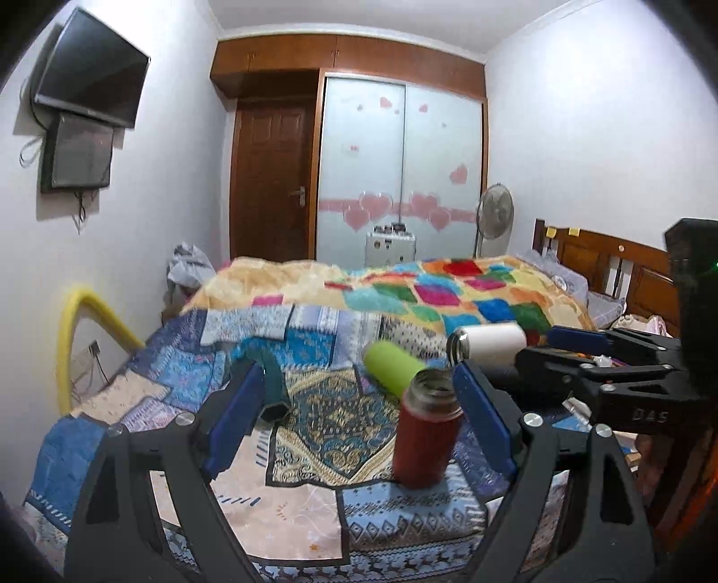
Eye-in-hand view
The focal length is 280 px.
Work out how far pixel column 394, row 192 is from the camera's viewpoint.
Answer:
2206 millimetres
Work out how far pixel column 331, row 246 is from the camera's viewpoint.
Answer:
2288 millimetres
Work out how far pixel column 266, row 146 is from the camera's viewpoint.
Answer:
2483 millimetres
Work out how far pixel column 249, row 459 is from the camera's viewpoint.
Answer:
246 millimetres
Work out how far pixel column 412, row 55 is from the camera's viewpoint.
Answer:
1798 millimetres
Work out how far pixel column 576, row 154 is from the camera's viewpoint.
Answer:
1146 millimetres
